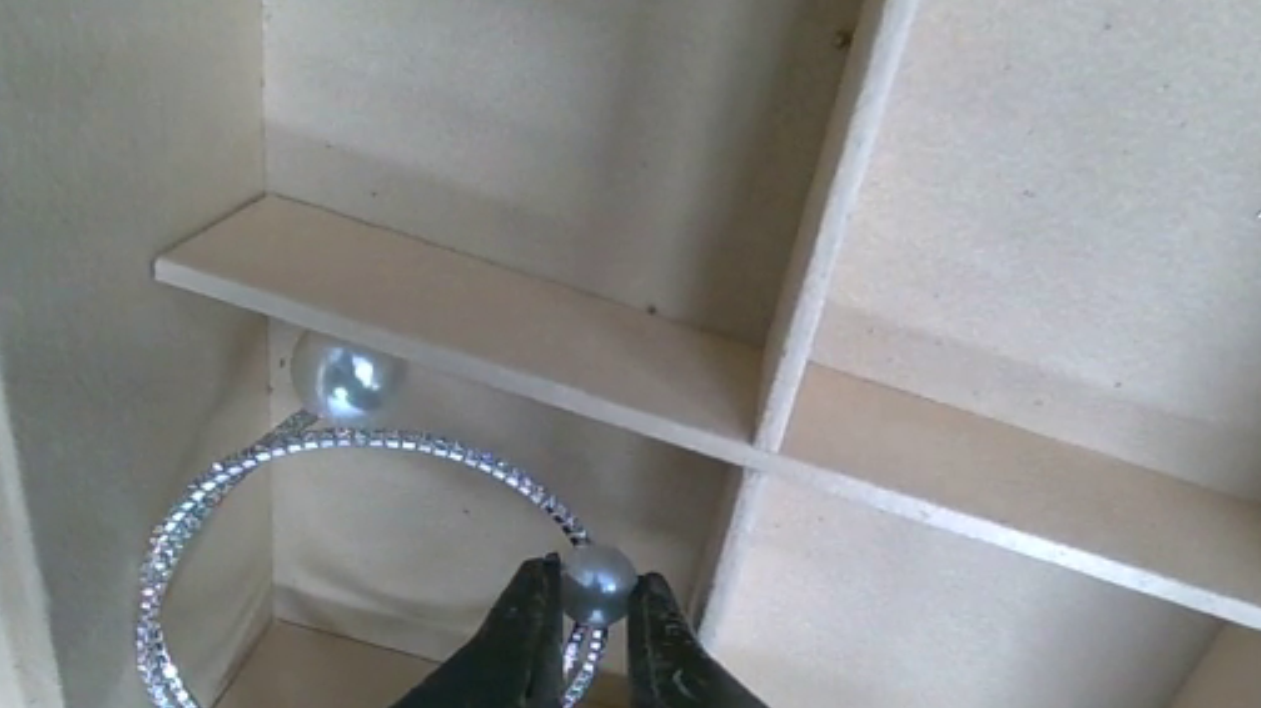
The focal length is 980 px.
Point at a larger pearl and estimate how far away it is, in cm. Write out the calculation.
Location: (344, 384)
Endpoints: (291, 367), (389, 397)
Span in the image = sqrt((389 - 291)**2 + (397 - 367)**2) = 102 px
Physical span ~ 1.6 cm
Depth = focal length * physical span / span in the image = 980 * 1.6 / 102 = 15.4 cm
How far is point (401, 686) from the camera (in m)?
0.186
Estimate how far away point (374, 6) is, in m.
0.131
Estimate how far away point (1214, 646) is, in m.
0.154
